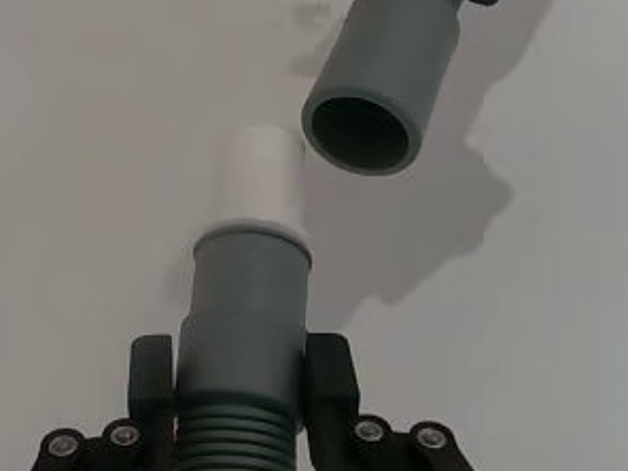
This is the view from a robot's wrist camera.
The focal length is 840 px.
Looking at this photo, what's the depth of the spot at pixel column 1, row 416, in cm? Format: JSON
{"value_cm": 26.5}
Looking at this photo, what's the depth of the spot at pixel column 49, row 372, in cm? Format: JSON
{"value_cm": 27.6}
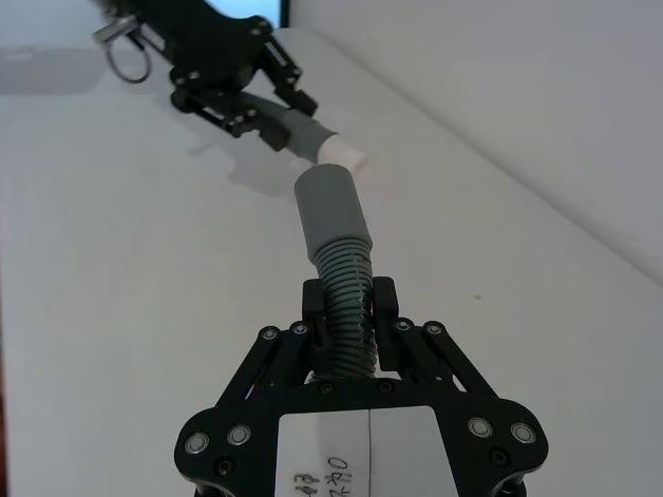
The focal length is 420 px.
Looking at this photo, what's the depth of the spot at pixel column 412, row 356, in cm? Format: JSON
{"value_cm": 14.0}
Looking at this photo, what's the depth of the spot at pixel column 589, row 371, in cm? Format: JSON
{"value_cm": 28.7}
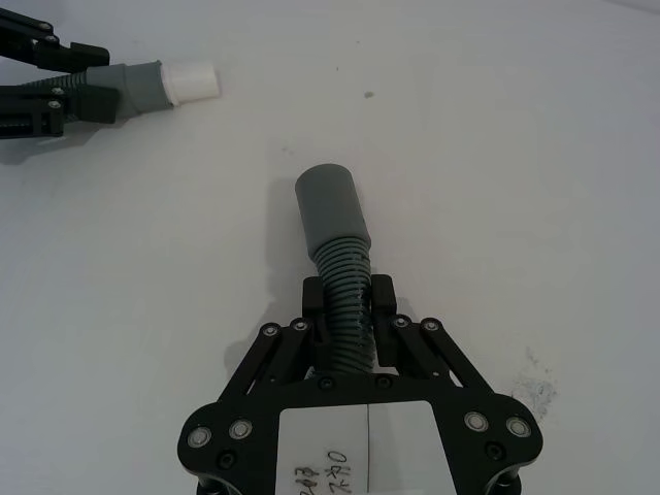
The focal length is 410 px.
Looking at this photo, what's the depth of the spot at pixel column 474, row 477, in cm? Format: JSON
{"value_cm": 9.2}
Looking at this photo, what's the depth of the spot at pixel column 296, row 418, in cm? Format: JSON
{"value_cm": 10.7}
